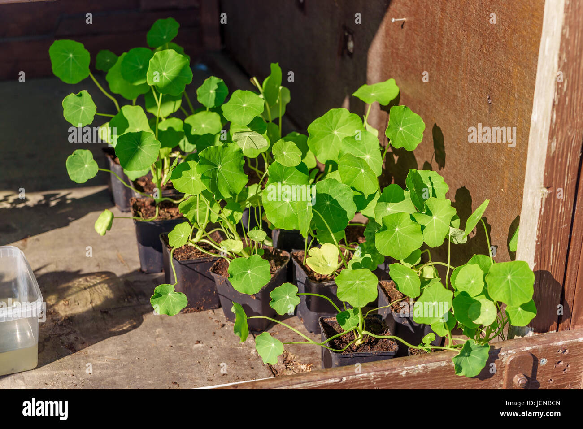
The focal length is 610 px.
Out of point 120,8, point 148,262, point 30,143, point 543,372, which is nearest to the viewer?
point 543,372

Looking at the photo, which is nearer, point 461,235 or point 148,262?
point 461,235

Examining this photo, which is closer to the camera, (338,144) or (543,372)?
(543,372)

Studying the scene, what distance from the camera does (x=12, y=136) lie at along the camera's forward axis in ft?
14.1

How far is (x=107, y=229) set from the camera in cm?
258

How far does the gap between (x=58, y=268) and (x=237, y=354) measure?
3.53 ft

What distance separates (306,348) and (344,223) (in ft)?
1.93

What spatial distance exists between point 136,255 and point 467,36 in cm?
186

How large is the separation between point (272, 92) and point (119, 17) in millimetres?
3307

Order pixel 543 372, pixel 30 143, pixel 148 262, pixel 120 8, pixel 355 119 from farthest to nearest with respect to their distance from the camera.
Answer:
pixel 120 8, pixel 30 143, pixel 148 262, pixel 355 119, pixel 543 372

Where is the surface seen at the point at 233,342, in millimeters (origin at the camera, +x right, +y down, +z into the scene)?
(-232, 516, 2457)

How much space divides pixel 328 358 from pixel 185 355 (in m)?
0.59

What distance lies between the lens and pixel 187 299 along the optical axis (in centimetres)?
245

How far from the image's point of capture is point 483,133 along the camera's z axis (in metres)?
2.11

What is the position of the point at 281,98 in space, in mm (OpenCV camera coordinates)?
(-47, -571, 3000)

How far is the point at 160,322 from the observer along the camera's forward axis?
2559 millimetres

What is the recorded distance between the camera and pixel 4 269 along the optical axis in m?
2.59

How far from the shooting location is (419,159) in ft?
8.52

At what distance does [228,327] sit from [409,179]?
0.97 m

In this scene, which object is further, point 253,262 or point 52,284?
point 52,284

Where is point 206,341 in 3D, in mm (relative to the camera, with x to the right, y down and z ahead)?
(-340, 512, 2457)

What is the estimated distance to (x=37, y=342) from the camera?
2248mm

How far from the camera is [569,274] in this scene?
1902 mm
